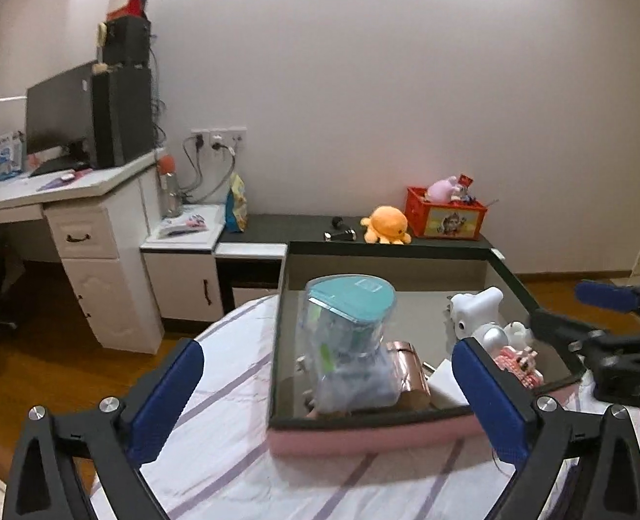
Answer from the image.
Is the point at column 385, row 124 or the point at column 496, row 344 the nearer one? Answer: The point at column 496, row 344.
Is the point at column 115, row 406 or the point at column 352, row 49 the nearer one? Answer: The point at column 115, row 406.
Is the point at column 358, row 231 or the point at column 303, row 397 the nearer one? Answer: The point at column 303, row 397.
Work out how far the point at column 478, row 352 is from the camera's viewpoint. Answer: 91 mm.
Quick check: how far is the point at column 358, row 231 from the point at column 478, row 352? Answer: 1135 mm.
